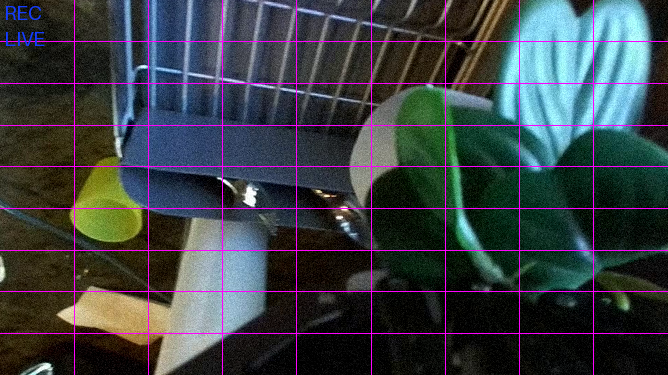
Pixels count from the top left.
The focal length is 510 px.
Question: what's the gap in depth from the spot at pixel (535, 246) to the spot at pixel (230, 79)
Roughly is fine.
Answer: My estimate is 38 cm.

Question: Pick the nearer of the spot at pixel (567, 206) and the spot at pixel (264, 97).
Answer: Looks like the spot at pixel (567, 206).

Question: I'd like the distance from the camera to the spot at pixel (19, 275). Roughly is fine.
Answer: That's 79 cm.

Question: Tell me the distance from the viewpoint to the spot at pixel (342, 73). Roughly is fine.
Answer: Roughly 52 cm.

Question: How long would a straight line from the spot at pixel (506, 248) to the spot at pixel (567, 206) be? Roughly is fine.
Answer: My estimate is 2 cm.

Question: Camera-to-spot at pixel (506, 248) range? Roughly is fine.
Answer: Looks like 13 cm.

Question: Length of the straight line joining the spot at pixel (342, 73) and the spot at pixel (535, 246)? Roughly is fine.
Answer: Roughly 41 cm.

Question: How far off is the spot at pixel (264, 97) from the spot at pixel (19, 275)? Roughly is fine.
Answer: It's about 56 cm.

